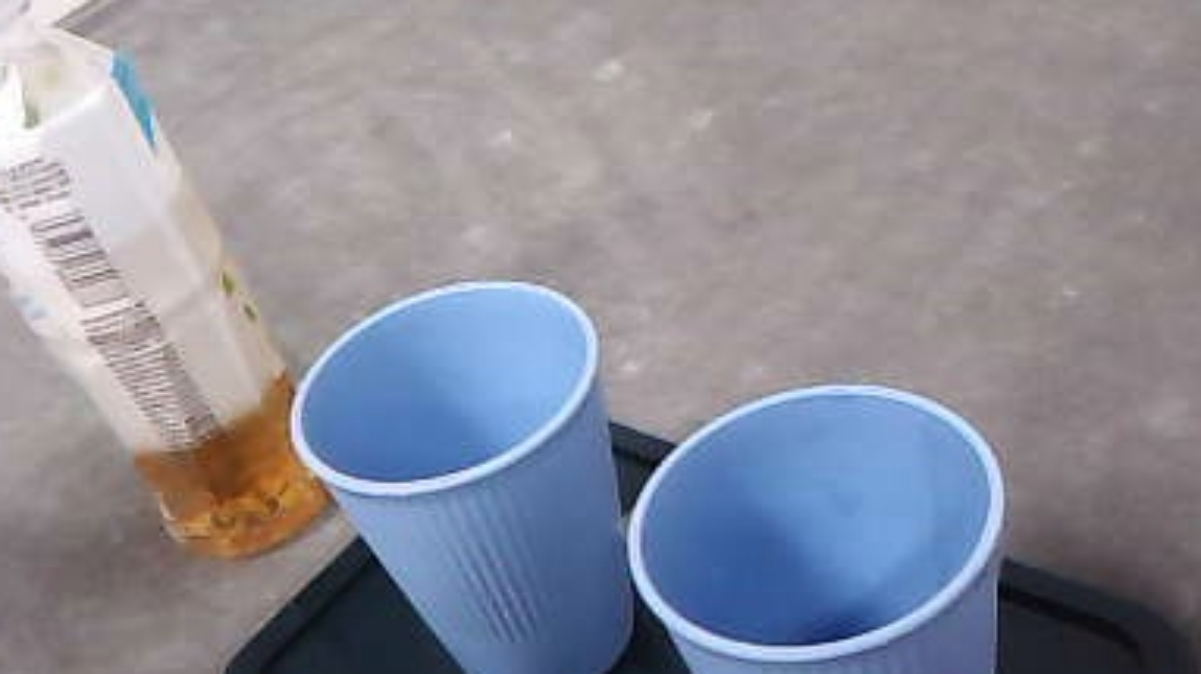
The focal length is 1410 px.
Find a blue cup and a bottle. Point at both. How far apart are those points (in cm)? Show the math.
Blue cup: pixel (449, 418), depth ~ 40.2 cm
Bottle: pixel (39, 136), depth ~ 38.3 cm
Gap across the image ~ 13.1 cm
Depth gap = 40.2 - 38.3 = 1.9 cm
Distance = sqrt(gap across the image**2 + depth gap**2) = sqrt(13.1**2 + 1.9**2) = 13.2 cm
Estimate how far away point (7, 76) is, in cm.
38.3
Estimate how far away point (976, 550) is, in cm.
28.9
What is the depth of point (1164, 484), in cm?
43.5
